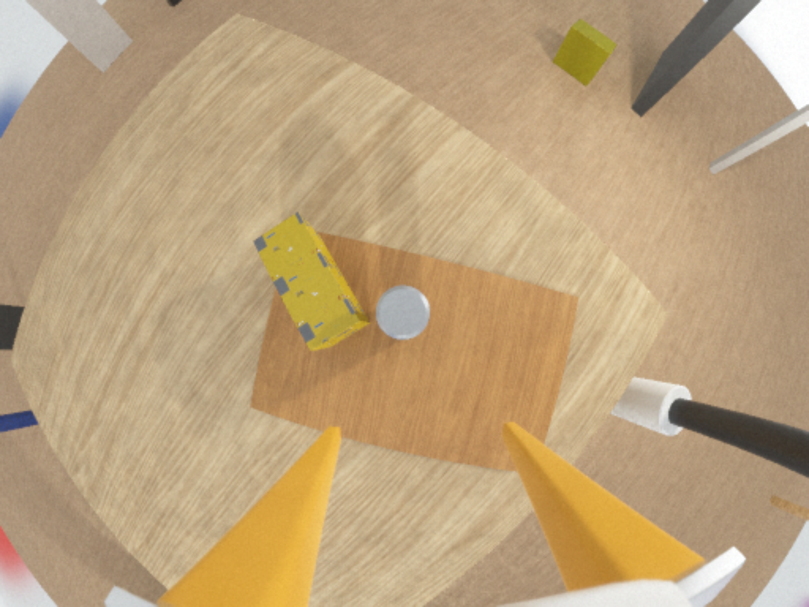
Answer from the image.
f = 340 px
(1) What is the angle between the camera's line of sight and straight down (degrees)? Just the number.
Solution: 4
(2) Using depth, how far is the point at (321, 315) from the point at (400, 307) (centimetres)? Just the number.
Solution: 9.1
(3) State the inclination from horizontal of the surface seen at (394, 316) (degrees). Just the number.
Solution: 0
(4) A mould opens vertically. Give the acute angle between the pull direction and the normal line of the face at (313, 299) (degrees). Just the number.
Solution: 0
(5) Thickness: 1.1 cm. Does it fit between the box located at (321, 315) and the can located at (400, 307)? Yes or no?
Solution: yes
